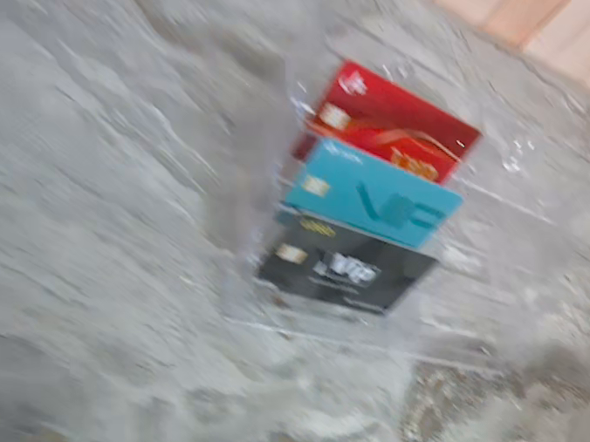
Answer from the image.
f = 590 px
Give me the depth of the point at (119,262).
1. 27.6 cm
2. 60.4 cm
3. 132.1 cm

1

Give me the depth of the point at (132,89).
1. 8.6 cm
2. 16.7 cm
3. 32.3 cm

3

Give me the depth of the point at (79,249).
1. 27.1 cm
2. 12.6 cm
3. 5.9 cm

1

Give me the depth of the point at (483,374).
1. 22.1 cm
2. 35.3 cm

2

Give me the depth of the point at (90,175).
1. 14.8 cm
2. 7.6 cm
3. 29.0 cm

3

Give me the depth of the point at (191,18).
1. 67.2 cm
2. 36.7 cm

2

